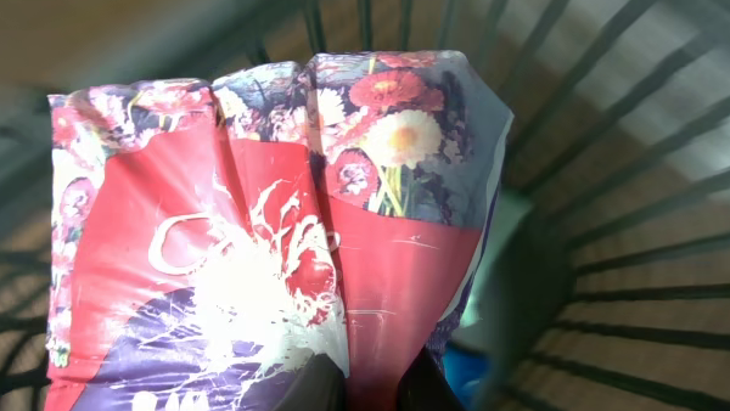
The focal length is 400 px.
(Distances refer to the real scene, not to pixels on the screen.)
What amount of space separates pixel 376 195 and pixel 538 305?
1.065ft

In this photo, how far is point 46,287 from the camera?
0.655 ft

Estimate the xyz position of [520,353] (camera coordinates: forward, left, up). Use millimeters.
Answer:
(337, -134, -127)

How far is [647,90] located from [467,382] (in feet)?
0.82

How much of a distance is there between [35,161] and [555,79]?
0.29m

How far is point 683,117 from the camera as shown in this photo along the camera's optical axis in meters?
0.22

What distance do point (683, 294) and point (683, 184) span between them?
2.70 inches

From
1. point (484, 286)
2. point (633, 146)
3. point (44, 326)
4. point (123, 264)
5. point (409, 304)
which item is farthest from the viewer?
point (484, 286)

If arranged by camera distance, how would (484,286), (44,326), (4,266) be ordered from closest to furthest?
(4,266)
(44,326)
(484,286)

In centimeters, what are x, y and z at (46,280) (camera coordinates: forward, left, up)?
(19.7, 16.0, -3.8)

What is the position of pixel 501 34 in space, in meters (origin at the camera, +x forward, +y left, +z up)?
(0.277, -0.096, 0.120)

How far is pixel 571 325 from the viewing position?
31.7 centimetres

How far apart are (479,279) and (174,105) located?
1.021 ft

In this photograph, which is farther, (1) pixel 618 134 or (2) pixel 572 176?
(2) pixel 572 176

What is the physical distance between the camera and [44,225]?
0.568 feet

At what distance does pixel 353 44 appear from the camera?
0.800 ft

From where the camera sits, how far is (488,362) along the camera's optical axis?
336 mm

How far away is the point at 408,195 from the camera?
3.23 inches

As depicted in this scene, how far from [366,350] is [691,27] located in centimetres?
23.4

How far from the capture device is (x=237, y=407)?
8.9 centimetres

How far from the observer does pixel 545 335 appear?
1.106 ft

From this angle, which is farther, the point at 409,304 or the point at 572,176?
the point at 572,176

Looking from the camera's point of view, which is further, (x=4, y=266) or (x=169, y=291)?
(x=4, y=266)
